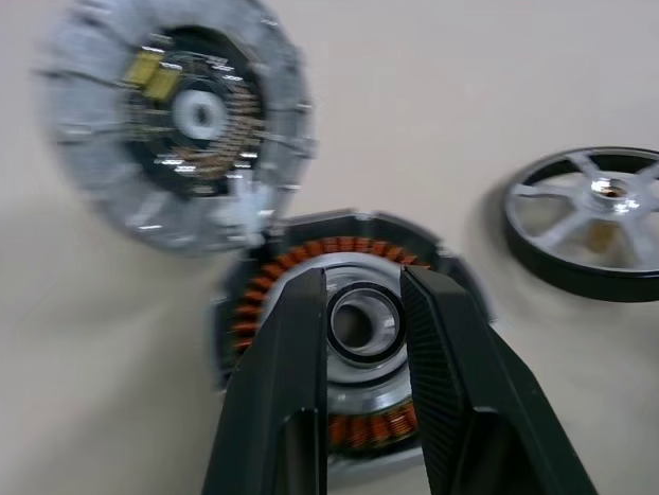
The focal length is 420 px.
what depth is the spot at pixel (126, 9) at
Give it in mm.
105 mm.
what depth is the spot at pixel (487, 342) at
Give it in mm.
66 mm.
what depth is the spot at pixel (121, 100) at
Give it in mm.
110 mm.
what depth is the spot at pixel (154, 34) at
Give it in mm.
112 mm.
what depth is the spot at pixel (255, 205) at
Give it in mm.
140 mm.
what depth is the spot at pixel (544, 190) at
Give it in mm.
188 mm.
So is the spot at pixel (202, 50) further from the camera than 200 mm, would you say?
No.
